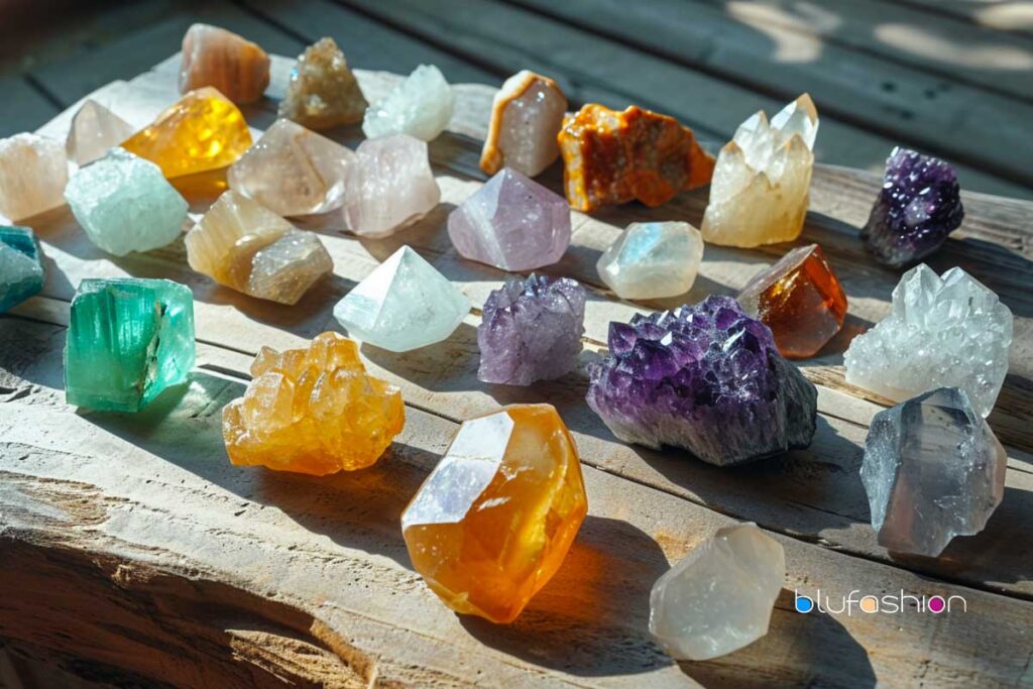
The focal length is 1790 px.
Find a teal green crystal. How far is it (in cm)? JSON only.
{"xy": [127, 342], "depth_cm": 52.1}
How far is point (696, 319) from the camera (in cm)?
49.7
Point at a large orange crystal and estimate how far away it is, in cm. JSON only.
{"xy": [497, 511], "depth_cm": 45.0}
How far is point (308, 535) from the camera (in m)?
0.480
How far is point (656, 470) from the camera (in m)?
0.498
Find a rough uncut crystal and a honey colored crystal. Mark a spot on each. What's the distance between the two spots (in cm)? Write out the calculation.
Rough uncut crystal: at (701, 385), depth ≈ 48.5 cm
Honey colored crystal: at (313, 412), depth ≈ 49.4 cm
Difference in the image plane ≈ 10.6 cm
Depth difference = 49.4 - 48.5 = 0.9 cm
Distance = √(difference in the image plane² + depth difference²) = √(10.6² + 0.9²) = 10.6 cm
